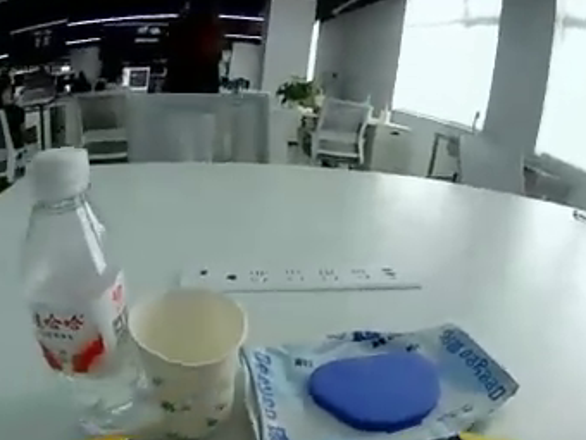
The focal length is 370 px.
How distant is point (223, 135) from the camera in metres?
1.123

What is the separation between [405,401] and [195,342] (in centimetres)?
15.8

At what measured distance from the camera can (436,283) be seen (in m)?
0.440

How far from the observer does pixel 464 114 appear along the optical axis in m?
3.120

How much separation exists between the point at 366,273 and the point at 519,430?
264mm

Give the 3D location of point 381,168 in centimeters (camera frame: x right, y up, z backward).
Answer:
(83.6, 50.8, -338.3)

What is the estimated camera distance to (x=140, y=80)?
3.001 m

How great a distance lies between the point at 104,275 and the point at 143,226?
1.200 feet

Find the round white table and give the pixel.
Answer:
[557,287]

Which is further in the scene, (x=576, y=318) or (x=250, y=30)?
(x=250, y=30)

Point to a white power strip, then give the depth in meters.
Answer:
(299, 280), 0.407 meters

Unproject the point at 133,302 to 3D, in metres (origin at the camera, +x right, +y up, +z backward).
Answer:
(-0.159, -0.078, -0.331)

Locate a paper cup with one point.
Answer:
(187, 361)

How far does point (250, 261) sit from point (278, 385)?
0.211 meters

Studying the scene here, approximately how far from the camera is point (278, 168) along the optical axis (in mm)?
924

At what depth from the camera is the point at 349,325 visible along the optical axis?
33.9 cm

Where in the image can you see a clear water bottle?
(80, 313)

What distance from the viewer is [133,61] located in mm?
2880

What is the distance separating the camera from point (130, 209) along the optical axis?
1.858 ft

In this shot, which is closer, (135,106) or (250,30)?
(135,106)

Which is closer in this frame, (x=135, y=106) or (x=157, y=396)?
(x=157, y=396)
